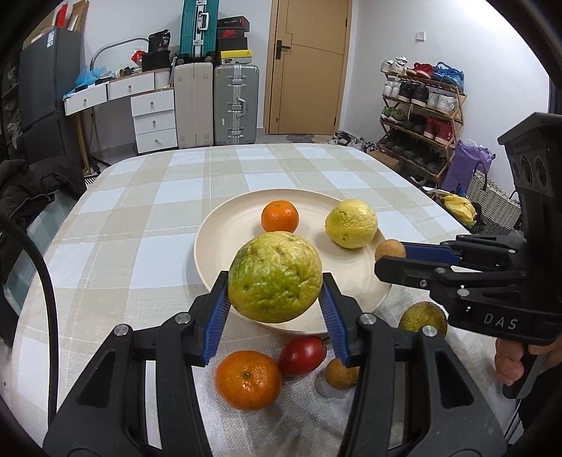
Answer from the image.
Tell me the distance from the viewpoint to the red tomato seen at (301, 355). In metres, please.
The red tomato seen at (301, 355) sits about 0.120m away.
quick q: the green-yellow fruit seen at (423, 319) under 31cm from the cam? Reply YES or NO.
YES
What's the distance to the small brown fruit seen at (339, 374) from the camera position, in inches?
4.4in or so.
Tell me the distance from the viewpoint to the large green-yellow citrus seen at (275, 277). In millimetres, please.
Looks like 82mm.
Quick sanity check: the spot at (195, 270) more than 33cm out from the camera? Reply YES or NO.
NO
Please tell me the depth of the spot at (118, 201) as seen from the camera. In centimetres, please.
About 27.4cm.
